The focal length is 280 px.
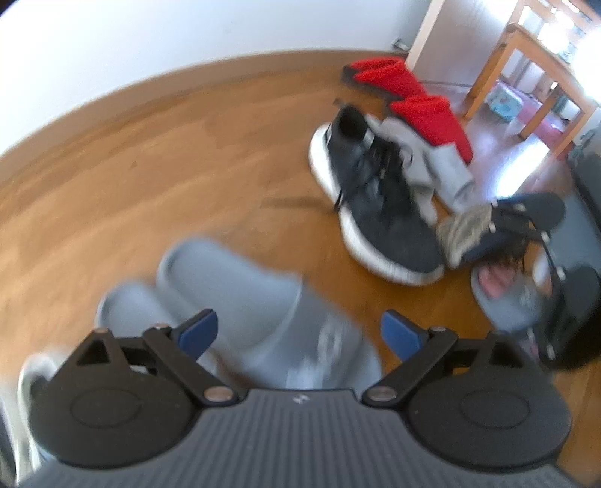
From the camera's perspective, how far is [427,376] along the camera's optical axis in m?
0.07

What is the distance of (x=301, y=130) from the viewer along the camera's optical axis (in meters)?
0.40

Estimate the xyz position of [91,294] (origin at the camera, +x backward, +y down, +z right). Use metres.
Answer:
(-0.217, 0.046, -0.211)

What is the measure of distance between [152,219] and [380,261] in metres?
0.25

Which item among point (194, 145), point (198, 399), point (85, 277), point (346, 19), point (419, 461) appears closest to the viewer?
point (419, 461)

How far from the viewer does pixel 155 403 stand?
0.170 ft

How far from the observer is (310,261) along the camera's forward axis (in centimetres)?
29.0

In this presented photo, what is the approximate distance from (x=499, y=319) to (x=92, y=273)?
1.549ft

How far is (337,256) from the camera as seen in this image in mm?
299

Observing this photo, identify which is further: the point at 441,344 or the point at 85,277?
the point at 85,277

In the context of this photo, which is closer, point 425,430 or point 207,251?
point 425,430

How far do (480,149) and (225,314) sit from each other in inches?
25.65

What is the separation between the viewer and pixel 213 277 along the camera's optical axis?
249 mm

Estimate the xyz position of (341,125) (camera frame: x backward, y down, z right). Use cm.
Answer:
(-29.7, -14.4, 4.8)

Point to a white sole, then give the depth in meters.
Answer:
(365,247), 0.280 meters

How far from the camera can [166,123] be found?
360 mm

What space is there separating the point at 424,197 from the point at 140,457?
40.7 cm

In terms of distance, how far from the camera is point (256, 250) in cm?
28.2
